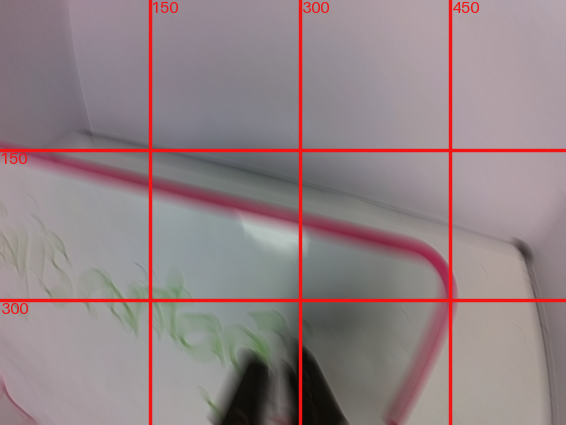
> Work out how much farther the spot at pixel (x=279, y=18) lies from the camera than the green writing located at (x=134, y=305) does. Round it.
around 27 cm
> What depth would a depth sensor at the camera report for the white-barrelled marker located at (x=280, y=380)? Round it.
around 8 cm
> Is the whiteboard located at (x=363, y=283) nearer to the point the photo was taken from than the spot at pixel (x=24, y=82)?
yep
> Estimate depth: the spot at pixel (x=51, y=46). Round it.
around 55 cm
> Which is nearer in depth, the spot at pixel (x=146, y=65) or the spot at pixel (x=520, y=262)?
the spot at pixel (x=520, y=262)
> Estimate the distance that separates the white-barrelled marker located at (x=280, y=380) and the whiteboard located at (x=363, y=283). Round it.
around 7 cm
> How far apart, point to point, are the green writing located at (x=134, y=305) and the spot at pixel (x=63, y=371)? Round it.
around 11 cm
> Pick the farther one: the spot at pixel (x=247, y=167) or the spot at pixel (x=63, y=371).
the spot at pixel (x=247, y=167)
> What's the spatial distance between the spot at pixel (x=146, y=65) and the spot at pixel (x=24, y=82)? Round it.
around 34 cm
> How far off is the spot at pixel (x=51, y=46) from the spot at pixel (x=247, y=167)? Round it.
around 62 cm
